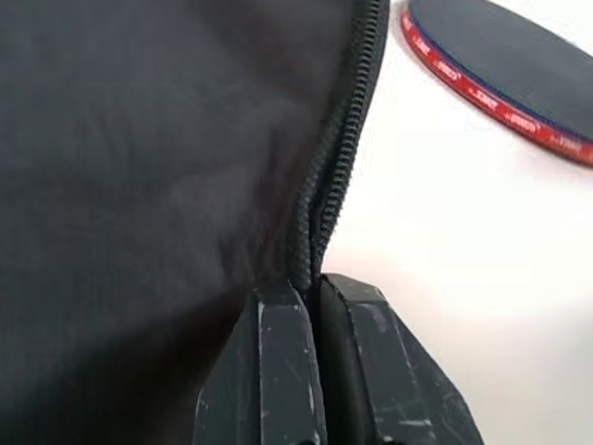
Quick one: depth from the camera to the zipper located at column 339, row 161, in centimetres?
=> 9.9
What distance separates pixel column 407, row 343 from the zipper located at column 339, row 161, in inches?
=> 1.5
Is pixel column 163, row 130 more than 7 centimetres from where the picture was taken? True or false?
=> True.
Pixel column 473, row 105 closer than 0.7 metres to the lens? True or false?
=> True.
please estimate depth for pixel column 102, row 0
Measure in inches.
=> 6.3
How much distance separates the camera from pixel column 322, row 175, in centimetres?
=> 9.6
